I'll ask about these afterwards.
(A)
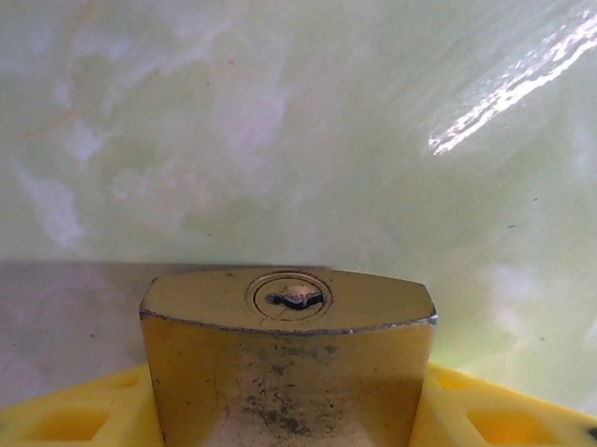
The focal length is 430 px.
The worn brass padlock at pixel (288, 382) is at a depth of 6.8 centimeters.
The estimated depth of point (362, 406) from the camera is 7.2 centimeters.
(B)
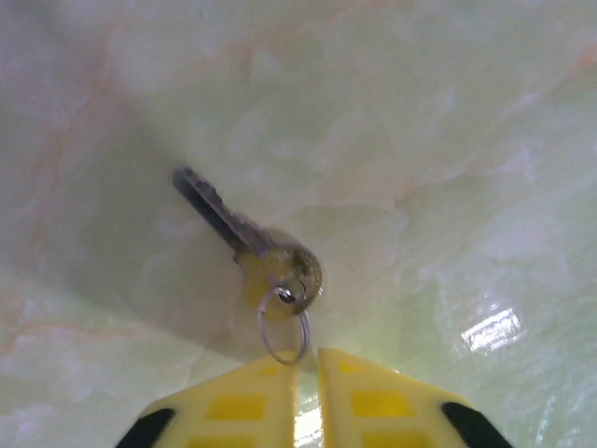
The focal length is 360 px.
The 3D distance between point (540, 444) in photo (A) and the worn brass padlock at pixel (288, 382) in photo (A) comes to 3.9 centimeters.
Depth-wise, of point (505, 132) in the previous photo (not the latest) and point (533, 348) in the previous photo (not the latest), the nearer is point (505, 132) in the previous photo (not the latest).
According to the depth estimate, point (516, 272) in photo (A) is 8.1 centimeters from the camera.
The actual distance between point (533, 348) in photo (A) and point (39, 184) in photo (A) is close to 10.0 centimeters.
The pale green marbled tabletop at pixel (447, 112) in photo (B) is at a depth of 7.7 centimeters.
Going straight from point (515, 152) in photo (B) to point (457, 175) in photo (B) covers 1.3 centimeters.
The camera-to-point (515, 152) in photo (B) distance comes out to 7.8 centimeters.
